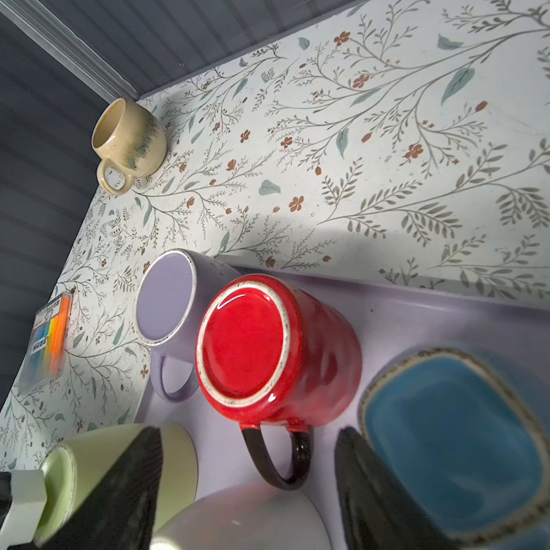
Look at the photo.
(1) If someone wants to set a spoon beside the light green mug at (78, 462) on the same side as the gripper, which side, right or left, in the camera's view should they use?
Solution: right
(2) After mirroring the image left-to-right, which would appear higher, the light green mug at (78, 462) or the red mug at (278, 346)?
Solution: the red mug
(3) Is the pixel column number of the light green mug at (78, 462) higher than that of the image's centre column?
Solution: no
